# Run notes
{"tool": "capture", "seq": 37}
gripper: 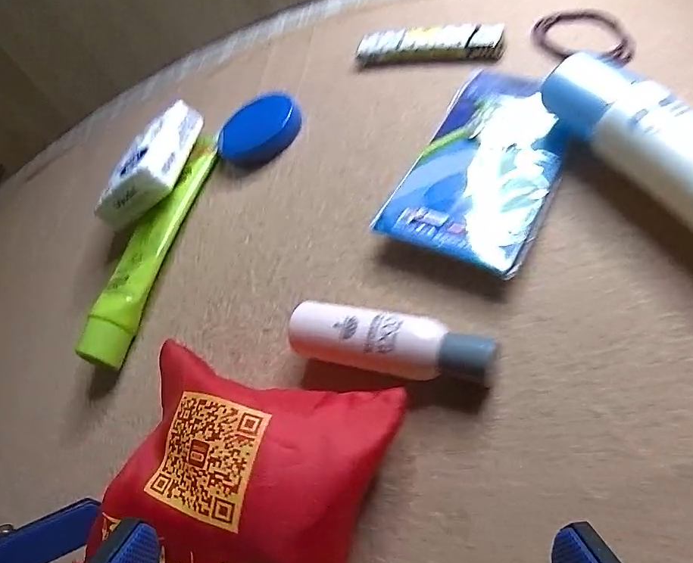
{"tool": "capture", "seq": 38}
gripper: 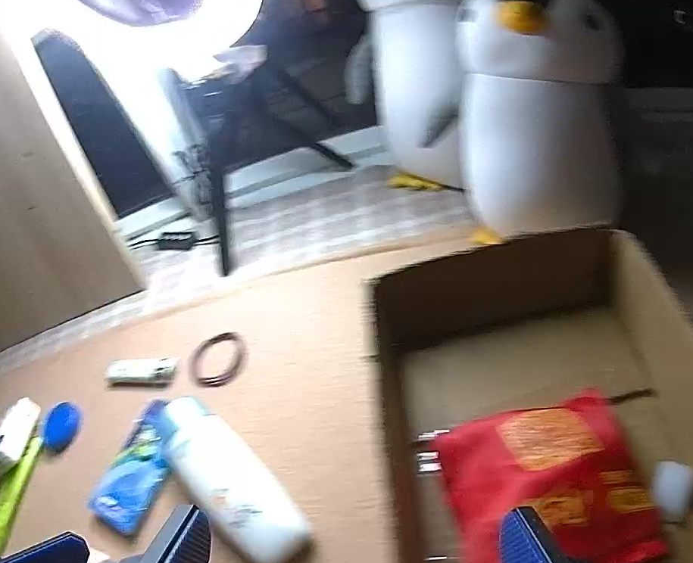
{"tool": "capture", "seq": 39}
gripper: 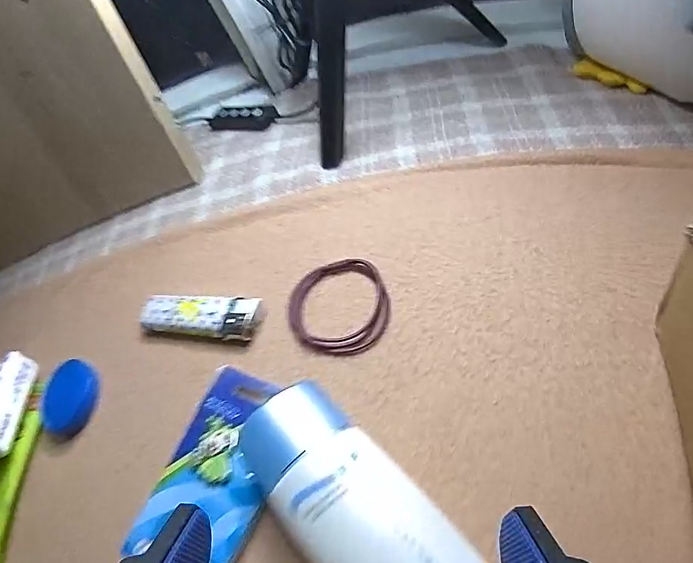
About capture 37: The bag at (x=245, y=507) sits 11.4 cm from the camera.
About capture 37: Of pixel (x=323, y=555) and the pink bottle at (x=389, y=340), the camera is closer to pixel (x=323, y=555).
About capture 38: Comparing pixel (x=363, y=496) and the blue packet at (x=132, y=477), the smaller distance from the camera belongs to pixel (x=363, y=496).
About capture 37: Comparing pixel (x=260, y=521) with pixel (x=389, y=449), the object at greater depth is pixel (x=389, y=449).
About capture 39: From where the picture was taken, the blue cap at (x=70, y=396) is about 24.9 cm away.
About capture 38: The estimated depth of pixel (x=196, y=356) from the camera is 38.9 cm.
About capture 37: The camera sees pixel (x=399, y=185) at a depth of 19.1 cm.
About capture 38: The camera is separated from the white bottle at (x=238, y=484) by 25.8 cm.
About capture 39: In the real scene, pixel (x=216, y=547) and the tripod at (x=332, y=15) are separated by 29.8 cm, point to point.
